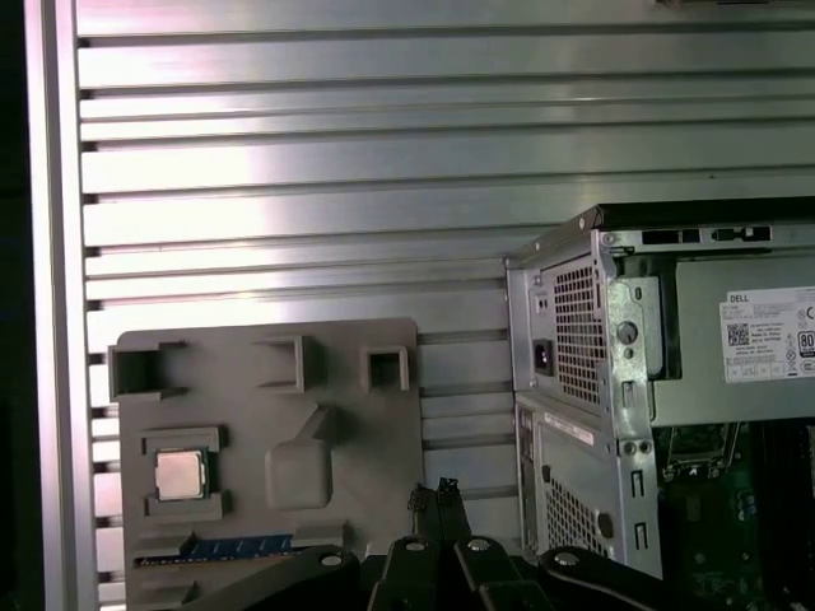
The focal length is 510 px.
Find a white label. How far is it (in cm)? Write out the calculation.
Position in the image: (768, 325)
Opposite edges: (766, 291), (771, 380)
Apparent span = sqrt((771 - 766)^2 + (380 - 291)^2) = 89 px
Real span: about 4.2 cm
Distance from the camera = focal length * real span / apparent span = 510 * 4.2 / 89 = 24.1 cm
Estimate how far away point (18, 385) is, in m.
1.166
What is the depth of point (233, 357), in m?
0.370
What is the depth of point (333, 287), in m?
0.382
